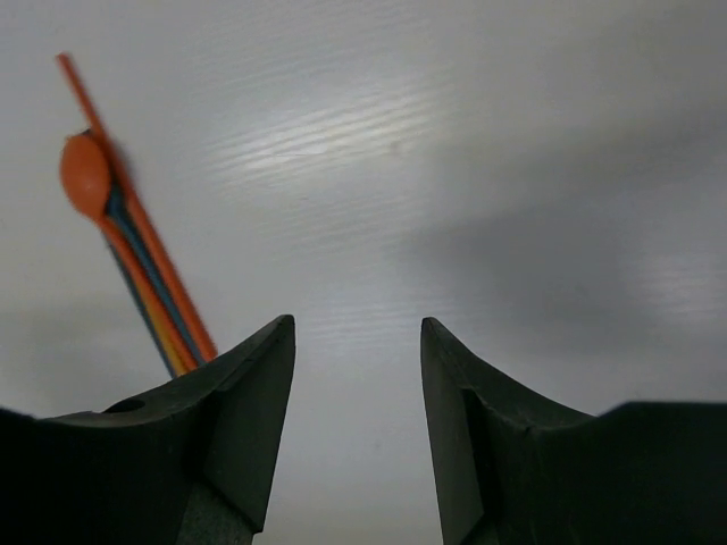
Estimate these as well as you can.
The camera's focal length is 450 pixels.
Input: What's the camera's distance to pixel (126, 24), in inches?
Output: It's 8.7 in away.
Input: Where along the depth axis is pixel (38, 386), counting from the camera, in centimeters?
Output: Roughly 33.6 cm from the viewpoint.
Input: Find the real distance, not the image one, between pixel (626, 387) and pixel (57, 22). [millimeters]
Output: roughly 346 mm
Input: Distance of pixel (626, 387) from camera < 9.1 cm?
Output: Nope
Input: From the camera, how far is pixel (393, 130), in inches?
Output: Pixel (393, 130) sits about 8.1 in away.
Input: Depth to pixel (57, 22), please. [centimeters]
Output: 23.0 cm, roughly.
